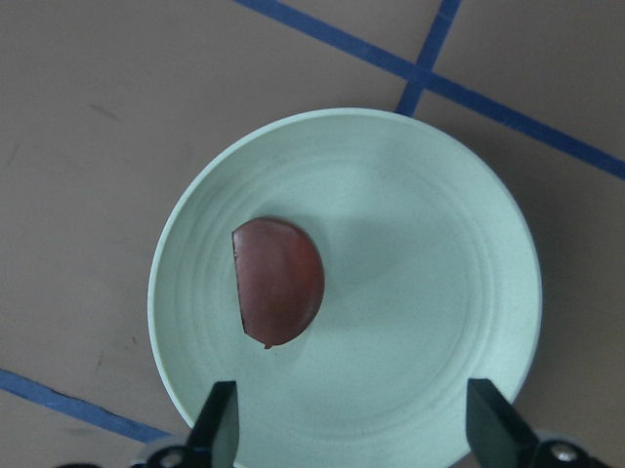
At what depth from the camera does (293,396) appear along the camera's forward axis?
0.25 m

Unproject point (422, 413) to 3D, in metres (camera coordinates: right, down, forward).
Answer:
(0.059, 0.101, 0.253)

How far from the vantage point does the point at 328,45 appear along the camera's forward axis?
243mm

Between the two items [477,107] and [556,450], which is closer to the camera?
[556,450]

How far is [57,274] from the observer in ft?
0.80

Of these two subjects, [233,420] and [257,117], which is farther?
[257,117]

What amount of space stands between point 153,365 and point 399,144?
0.587 feet

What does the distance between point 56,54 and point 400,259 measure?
0.21 metres

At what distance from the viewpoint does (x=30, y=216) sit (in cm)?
23.9

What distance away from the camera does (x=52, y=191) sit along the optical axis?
0.24 metres

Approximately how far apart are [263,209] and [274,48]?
0.09m

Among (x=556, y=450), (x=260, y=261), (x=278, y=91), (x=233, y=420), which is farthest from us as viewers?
(x=278, y=91)

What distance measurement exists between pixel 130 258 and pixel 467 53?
0.705 feet

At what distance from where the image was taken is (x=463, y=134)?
25.0cm

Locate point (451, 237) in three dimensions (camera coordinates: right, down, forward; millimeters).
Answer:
(75, 2, 252)

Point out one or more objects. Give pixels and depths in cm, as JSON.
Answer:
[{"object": "bun", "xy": [281, 281], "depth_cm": 22.2}]

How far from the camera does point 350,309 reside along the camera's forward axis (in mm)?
251

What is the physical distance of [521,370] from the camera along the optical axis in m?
0.24
